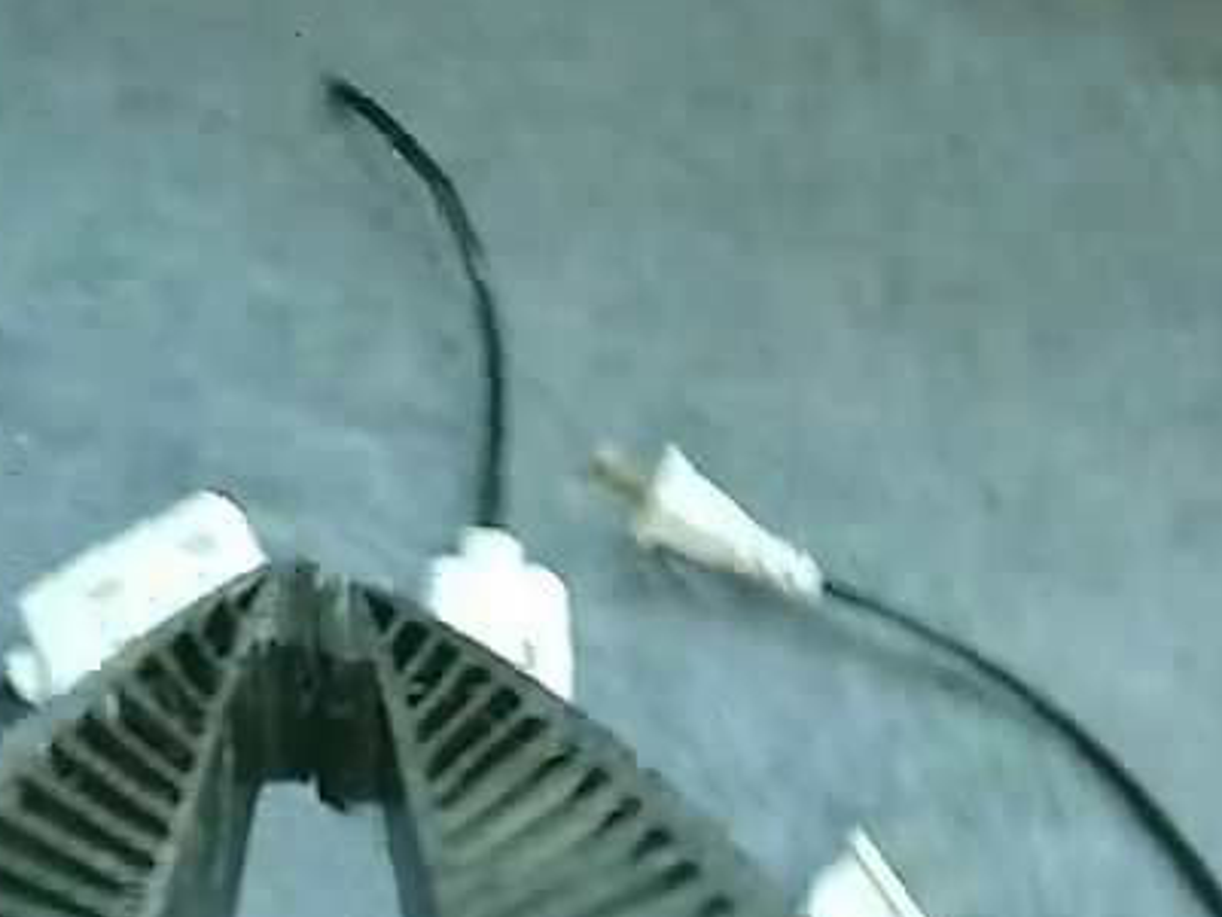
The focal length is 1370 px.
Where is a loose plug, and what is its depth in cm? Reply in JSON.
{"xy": [699, 519], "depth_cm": 30.6}
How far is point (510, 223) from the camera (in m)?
0.332
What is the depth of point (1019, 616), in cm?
30.6
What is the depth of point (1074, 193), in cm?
33.9
